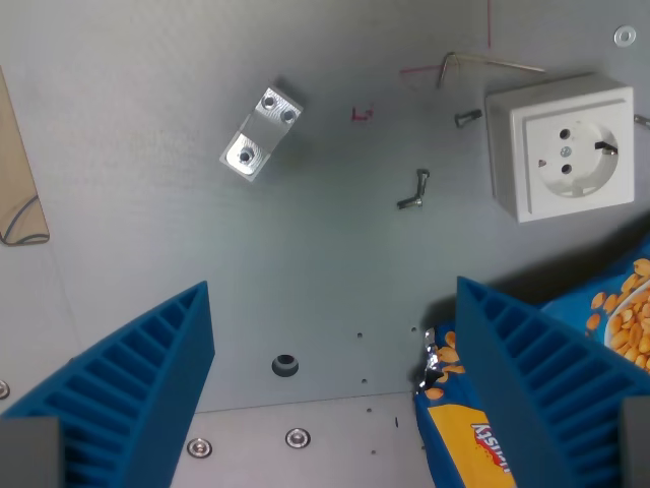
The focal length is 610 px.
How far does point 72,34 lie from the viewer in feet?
1.101

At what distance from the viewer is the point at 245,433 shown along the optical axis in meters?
0.452

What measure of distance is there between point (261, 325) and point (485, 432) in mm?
161

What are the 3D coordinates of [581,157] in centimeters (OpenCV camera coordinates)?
(13.8, -5.4, 33.7)

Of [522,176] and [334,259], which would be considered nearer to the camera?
[522,176]

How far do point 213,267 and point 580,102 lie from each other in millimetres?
233

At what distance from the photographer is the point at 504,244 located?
394 mm

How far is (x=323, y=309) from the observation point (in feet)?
1.350

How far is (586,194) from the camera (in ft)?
1.091

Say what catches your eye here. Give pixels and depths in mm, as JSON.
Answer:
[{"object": "small screw", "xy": [468, 119], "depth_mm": 360}, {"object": "grey metal desk", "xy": [334, 276], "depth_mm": 401}, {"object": "bent hex key", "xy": [516, 66], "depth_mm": 348}, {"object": "beige strip", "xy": [20, 183], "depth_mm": 370}, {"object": "blue peanut packet", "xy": [610, 324], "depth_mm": 369}, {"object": "small aluminium block", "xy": [261, 133], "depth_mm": 335}]

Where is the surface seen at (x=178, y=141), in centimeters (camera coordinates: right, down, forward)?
(-8.6, -6.8, 36.2)

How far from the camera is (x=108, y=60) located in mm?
342

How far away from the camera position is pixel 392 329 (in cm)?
42.0

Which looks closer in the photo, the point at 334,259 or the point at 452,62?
the point at 452,62

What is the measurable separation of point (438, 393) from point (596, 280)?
124mm

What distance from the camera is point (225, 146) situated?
363mm

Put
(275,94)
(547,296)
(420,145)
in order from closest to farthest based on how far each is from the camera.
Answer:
(275,94)
(420,145)
(547,296)

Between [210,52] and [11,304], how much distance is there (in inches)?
8.29
